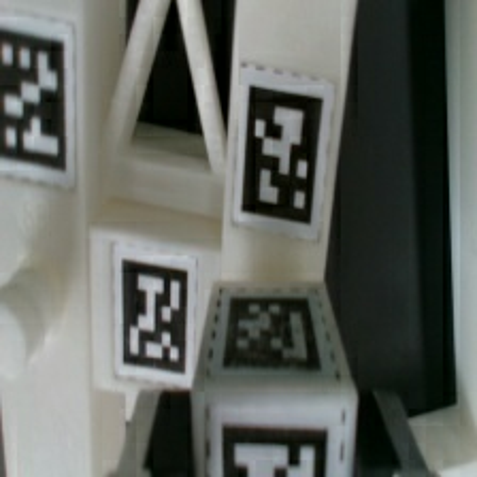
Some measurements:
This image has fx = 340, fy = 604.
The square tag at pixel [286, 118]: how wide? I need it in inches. 1 in
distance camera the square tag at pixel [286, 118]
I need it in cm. 9 cm
